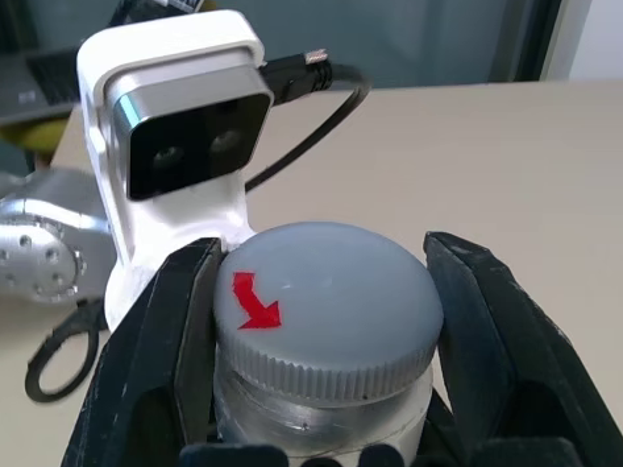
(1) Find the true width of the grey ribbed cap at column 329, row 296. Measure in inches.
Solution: 1.8
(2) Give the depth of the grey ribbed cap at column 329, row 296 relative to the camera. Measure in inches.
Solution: 4.2
